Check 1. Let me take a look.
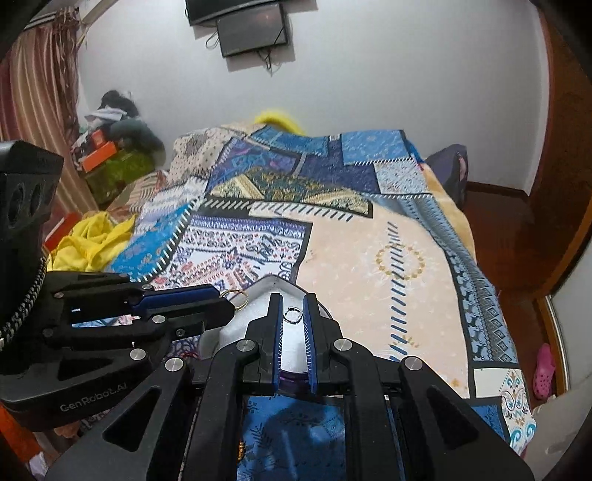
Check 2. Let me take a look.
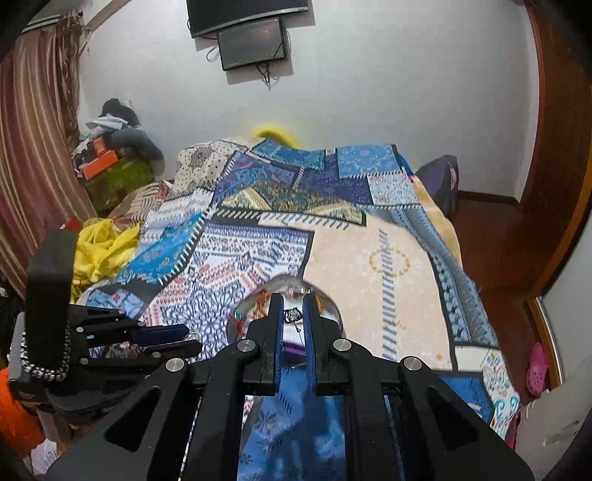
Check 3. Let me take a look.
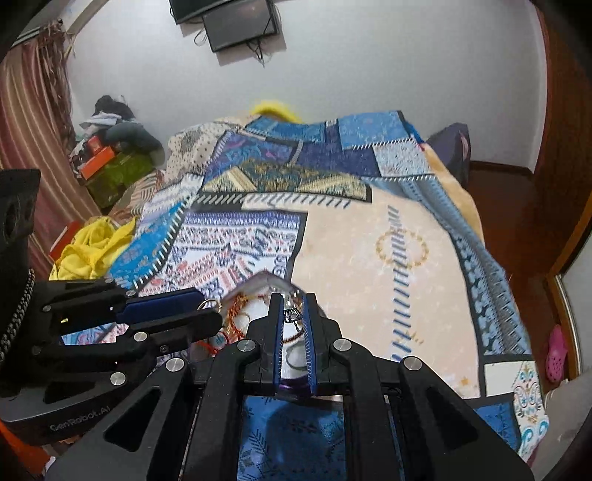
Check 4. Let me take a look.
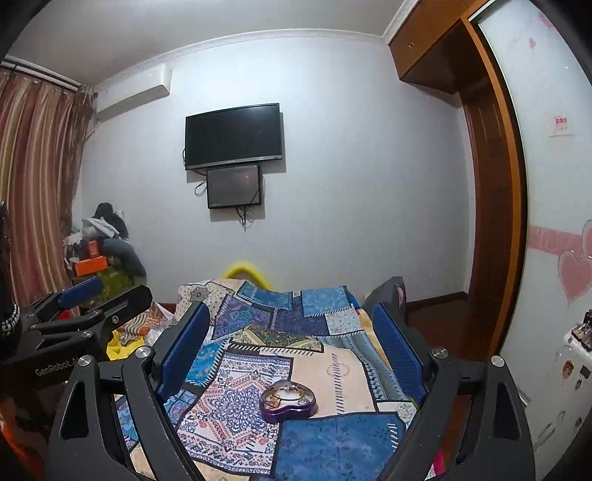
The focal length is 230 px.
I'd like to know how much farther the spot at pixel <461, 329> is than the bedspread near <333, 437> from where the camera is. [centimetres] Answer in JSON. {"result_cm": 107.3}
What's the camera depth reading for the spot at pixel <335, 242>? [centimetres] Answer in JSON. {"result_cm": 167.4}
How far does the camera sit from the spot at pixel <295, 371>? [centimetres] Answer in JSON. {"result_cm": 46.9}
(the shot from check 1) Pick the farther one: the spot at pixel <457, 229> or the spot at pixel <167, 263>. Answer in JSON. {"result": "spot at pixel <457, 229>"}
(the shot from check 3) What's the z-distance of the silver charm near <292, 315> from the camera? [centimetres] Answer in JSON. {"result_cm": 15.4}
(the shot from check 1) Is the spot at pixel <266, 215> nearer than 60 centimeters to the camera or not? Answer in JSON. {"result": true}
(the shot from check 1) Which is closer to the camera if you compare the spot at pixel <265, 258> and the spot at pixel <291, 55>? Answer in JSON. {"result": "spot at pixel <265, 258>"}
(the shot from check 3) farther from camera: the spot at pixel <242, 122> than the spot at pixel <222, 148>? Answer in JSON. {"result": true}
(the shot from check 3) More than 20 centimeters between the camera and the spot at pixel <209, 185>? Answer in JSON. {"result": true}
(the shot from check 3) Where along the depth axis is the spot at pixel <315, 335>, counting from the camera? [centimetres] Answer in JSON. {"result_cm": 8.4}
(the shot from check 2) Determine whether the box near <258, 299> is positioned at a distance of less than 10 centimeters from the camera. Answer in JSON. {"result": false}
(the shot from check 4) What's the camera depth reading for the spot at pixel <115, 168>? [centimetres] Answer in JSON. {"result_cm": 156.1}
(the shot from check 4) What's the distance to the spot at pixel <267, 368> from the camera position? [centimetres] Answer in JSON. {"result_cm": 47.0}
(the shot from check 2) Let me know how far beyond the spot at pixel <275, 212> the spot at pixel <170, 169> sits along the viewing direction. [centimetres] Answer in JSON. {"result_cm": 126.1}
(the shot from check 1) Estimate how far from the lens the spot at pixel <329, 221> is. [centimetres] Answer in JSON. {"result_cm": 27.8}
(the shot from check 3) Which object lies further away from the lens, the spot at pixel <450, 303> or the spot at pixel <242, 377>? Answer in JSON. {"result": "spot at pixel <450, 303>"}
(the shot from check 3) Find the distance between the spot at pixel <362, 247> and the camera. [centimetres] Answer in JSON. {"result_cm": 21.6}
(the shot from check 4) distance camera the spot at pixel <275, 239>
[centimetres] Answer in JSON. {"result_cm": 167.4}
